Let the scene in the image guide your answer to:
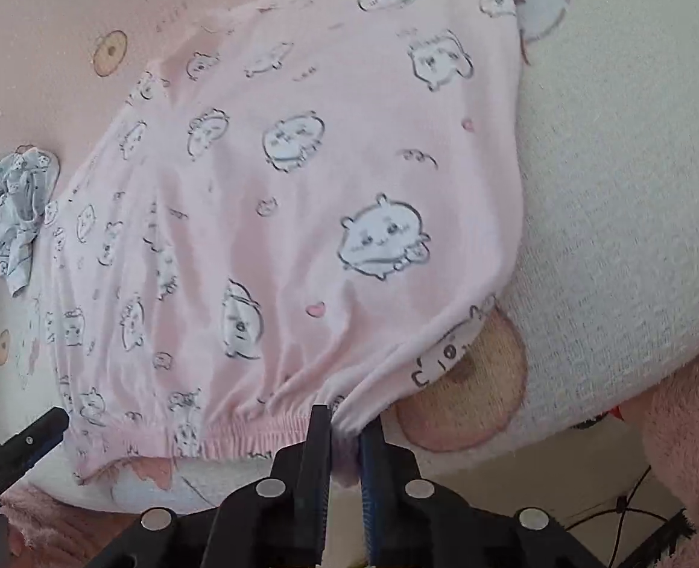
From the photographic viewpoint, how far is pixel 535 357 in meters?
0.115

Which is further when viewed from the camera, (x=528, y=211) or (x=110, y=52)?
(x=110, y=52)

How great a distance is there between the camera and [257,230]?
176 mm

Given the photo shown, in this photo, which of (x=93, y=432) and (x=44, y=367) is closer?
(x=93, y=432)

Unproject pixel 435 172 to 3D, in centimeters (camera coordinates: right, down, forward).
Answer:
(3.4, -4.5, 14.0)

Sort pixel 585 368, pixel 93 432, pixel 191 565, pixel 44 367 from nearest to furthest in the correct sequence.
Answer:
pixel 191 565, pixel 585 368, pixel 93 432, pixel 44 367

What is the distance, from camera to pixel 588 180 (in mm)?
119

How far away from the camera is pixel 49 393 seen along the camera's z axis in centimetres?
27.9

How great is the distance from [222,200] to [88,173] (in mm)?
276

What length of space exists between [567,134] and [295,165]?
0.127m

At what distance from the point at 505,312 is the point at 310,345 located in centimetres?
7.5

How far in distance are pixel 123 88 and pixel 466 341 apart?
481mm

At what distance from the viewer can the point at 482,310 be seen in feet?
0.402

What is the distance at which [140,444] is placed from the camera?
18.9 centimetres

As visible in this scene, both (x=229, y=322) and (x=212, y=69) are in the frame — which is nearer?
(x=229, y=322)

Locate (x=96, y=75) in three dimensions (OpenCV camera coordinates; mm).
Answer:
(-345, -304, 367)

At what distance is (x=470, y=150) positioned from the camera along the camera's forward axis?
0.440ft

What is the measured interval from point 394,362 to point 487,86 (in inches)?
4.85

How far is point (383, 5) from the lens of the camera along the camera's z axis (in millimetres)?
187

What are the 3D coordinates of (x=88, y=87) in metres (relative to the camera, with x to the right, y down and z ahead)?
(-0.363, -0.293, 0.375)

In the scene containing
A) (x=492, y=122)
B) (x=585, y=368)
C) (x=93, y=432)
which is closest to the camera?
(x=585, y=368)

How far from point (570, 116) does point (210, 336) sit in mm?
196

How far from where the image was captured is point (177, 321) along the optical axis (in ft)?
0.625
